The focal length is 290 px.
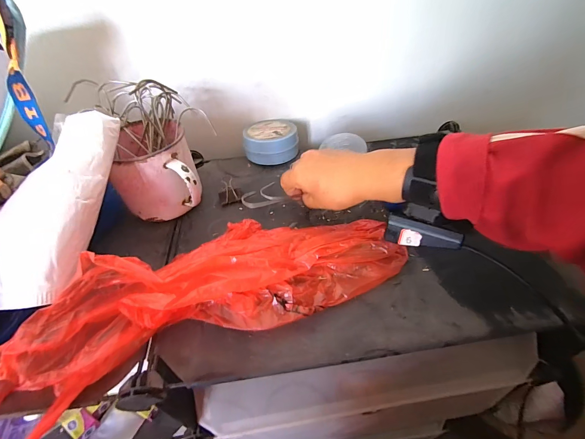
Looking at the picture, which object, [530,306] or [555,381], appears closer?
[530,306]

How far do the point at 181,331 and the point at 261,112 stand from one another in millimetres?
379

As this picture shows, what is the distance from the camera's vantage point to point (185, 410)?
0.36 metres

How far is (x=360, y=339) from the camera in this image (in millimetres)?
274

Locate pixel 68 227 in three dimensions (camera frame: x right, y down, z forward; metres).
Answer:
(-0.202, 0.007, 0.265)

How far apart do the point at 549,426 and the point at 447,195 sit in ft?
4.48

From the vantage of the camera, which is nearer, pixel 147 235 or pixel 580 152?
pixel 580 152

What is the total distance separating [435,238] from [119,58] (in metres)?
0.49

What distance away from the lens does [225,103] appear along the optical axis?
19.75 inches

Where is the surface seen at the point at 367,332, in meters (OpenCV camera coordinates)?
(0.072, 0.108, 0.280)

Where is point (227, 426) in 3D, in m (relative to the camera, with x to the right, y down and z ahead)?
(-0.081, 0.261, 0.369)

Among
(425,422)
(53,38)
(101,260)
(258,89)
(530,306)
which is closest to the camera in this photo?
(101,260)

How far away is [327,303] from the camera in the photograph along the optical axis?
0.30m

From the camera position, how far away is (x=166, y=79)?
47.5 cm

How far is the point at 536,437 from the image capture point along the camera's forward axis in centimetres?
106.7

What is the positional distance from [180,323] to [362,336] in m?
0.18

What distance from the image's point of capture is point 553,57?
0.57 m

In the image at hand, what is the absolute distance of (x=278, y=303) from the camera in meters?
0.29

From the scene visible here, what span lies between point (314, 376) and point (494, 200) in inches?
12.04

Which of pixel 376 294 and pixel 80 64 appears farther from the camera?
pixel 80 64

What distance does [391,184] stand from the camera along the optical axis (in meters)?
0.28

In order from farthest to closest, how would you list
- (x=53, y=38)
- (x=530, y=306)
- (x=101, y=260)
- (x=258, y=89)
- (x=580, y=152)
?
(x=258, y=89), (x=53, y=38), (x=530, y=306), (x=101, y=260), (x=580, y=152)

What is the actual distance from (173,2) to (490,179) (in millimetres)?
523
